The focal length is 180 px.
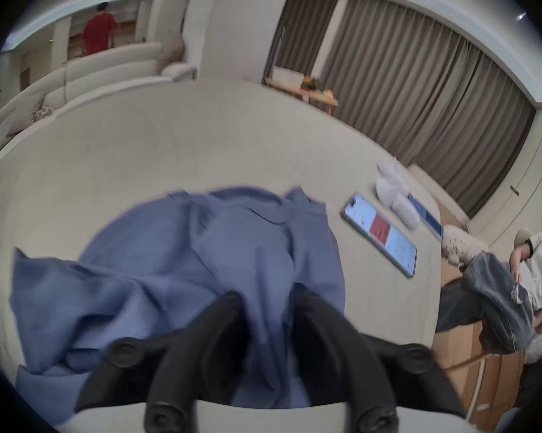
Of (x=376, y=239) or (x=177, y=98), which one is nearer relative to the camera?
(x=376, y=239)

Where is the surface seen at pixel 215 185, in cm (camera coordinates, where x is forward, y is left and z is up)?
(22.0, 7.2, 4.0)

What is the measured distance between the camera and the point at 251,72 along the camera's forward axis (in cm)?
150.8

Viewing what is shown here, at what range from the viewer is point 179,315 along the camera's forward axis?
106 millimetres

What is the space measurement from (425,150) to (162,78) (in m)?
3.27

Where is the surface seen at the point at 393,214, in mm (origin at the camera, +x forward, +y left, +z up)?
(302, -242, 2)

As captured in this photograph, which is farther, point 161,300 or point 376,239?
point 376,239

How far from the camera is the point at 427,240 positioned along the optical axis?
0.939ft

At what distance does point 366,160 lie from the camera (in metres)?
0.43

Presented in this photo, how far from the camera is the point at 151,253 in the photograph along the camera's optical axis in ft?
0.40

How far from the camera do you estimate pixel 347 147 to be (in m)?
0.44

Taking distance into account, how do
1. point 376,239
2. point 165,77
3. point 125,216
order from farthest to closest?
point 165,77, point 376,239, point 125,216

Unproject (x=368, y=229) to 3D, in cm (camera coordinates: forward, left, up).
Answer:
(24.4, -14.7, -2.0)

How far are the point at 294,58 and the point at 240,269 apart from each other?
3.65 meters

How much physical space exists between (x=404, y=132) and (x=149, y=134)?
2909mm

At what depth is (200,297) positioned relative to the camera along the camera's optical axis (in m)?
0.12

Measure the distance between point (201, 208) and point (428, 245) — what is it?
0.42m

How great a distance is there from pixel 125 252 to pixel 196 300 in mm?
74

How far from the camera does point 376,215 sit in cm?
27.2

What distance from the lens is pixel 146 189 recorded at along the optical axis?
0.607ft

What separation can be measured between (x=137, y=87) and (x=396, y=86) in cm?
305.2

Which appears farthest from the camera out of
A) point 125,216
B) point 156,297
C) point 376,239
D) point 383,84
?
point 383,84
